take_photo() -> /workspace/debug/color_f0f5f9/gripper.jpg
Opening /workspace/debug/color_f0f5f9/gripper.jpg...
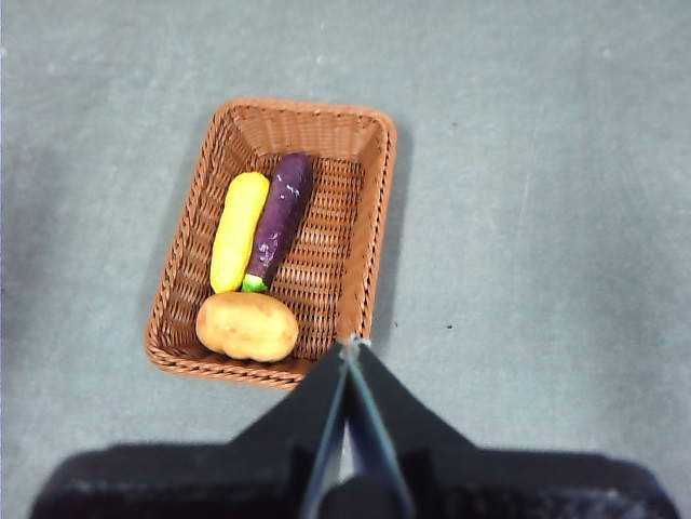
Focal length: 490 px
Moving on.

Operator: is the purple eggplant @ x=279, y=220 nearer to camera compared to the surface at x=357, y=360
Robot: No
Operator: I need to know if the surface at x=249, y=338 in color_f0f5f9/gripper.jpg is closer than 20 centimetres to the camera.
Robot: No
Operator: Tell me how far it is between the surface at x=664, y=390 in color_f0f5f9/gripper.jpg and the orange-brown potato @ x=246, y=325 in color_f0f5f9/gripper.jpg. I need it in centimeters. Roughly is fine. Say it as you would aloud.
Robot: Thirty-nine centimetres
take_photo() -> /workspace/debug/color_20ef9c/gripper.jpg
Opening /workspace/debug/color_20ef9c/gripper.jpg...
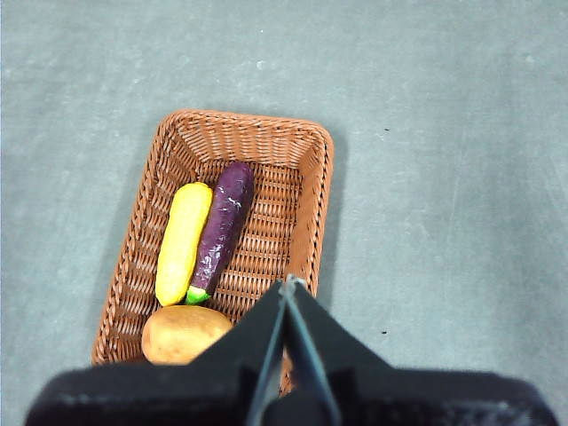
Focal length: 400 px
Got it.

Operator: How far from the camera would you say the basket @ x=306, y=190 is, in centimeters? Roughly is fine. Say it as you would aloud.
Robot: Forty-four centimetres
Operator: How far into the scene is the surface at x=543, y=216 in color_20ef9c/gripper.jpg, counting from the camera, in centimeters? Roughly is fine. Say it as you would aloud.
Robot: Forty-six centimetres
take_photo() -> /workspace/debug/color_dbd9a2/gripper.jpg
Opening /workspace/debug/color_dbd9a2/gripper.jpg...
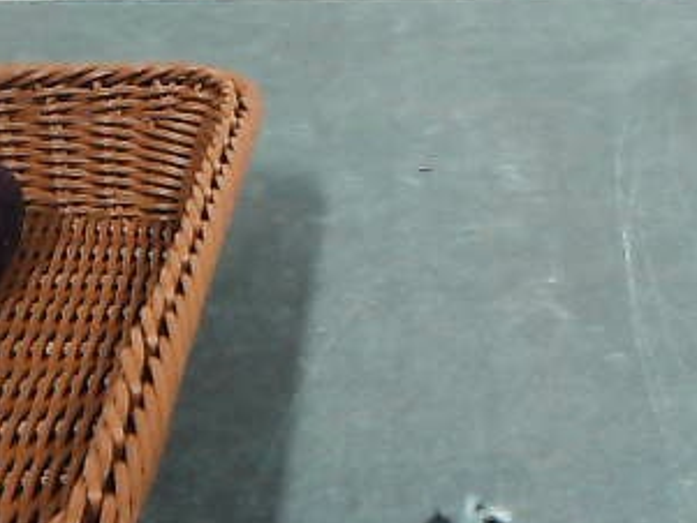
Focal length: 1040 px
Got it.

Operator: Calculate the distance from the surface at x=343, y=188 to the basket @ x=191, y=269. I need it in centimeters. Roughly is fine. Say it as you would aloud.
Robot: Nineteen centimetres
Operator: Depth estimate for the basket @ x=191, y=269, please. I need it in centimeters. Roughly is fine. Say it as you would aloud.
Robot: Thirty-one centimetres
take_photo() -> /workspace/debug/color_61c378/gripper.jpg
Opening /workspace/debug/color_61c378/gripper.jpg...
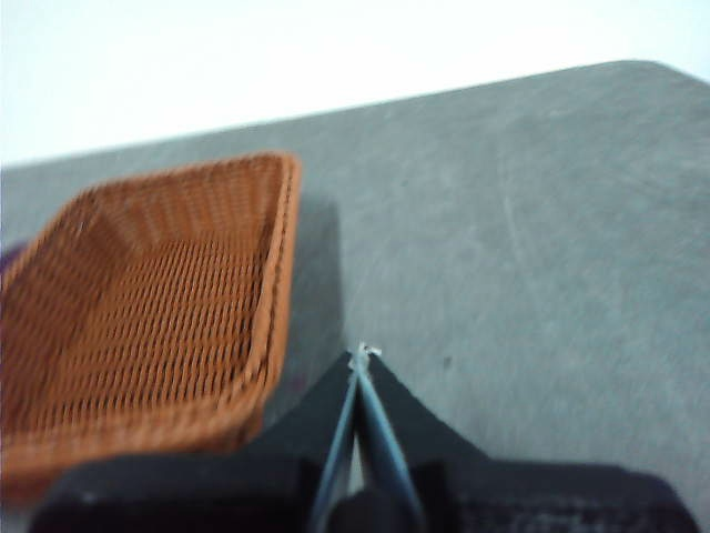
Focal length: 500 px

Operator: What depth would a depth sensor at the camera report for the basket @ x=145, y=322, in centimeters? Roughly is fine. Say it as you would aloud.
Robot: Thirty-five centimetres
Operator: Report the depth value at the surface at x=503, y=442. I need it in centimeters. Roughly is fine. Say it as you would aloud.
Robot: Twenty-four centimetres
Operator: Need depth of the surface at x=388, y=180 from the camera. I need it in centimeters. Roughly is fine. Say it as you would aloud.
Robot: Fifty-one centimetres
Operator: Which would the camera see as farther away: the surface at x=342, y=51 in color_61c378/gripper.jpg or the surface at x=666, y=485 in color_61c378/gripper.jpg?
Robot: The surface at x=342, y=51 in color_61c378/gripper.jpg
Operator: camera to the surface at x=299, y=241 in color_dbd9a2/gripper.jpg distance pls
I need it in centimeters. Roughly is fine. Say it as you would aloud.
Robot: Forty-five centimetres
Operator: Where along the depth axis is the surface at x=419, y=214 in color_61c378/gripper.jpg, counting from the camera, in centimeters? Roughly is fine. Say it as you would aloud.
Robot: Forty-four centimetres
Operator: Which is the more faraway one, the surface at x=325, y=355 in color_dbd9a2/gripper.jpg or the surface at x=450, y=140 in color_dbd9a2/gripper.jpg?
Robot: The surface at x=450, y=140 in color_dbd9a2/gripper.jpg
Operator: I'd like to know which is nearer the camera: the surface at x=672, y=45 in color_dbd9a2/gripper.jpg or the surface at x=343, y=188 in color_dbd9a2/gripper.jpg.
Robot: The surface at x=343, y=188 in color_dbd9a2/gripper.jpg
